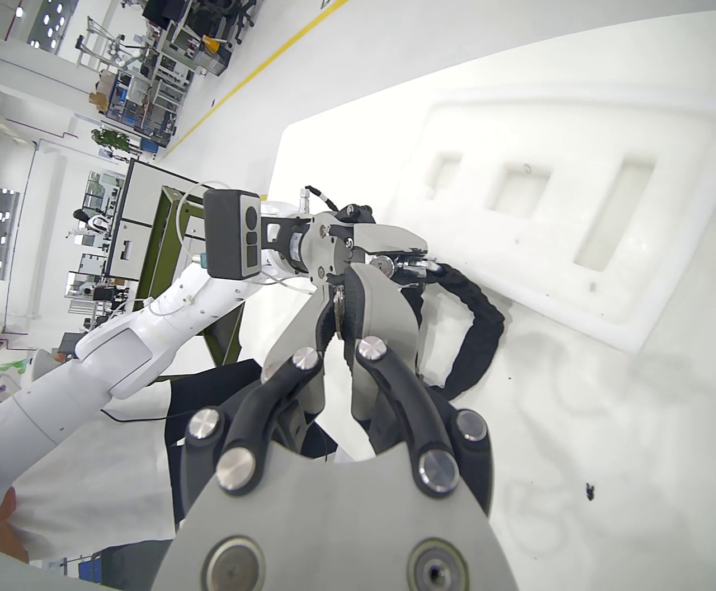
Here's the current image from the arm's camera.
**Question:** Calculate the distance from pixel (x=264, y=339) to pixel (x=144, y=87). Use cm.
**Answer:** Roughly 627.5 centimetres in a straight line.

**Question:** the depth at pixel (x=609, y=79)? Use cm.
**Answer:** I'd say 22.8 centimetres.

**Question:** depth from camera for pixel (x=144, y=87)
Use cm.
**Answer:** Depth: 440.5 centimetres.

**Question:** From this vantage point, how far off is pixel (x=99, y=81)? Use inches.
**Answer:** It's roughly 165.0 inches from the lens.

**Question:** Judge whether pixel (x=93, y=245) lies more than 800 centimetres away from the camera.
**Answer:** no

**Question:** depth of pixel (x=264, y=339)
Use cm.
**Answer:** Close to 63.2 centimetres.

